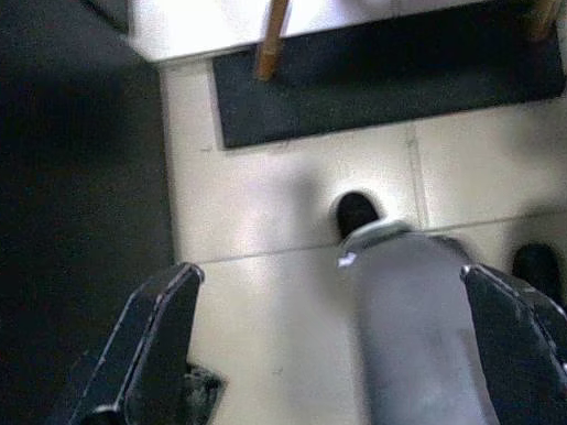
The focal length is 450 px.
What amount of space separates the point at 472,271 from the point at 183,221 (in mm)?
634

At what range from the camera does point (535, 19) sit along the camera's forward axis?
583mm

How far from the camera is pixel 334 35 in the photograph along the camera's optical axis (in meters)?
0.64

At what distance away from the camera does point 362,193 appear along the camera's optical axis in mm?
654

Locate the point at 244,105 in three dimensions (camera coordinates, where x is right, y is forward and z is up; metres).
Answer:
(-0.058, 0.670, 0.158)

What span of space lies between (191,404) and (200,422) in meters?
0.03

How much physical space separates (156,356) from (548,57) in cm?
69.9

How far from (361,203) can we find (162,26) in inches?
15.74

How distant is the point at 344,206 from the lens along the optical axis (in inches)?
25.26

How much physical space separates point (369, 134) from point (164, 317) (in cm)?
60.1

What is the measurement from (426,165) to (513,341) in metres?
0.58

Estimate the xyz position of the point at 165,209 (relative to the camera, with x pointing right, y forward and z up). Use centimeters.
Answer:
(-17.9, 68.9, 0.4)

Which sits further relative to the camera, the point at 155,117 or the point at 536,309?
the point at 155,117

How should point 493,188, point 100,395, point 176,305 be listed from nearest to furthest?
point 100,395
point 176,305
point 493,188

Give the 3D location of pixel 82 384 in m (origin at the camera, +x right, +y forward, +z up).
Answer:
(-0.030, 0.068, -0.026)

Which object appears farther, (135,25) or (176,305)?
(135,25)

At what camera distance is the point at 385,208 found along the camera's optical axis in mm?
645

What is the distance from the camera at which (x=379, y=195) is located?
0.65 metres

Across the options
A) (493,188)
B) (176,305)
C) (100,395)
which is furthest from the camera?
(493,188)

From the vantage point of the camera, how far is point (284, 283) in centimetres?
67.6

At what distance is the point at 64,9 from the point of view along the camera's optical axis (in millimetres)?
499

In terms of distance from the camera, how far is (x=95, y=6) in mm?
566

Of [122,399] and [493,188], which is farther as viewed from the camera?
[493,188]
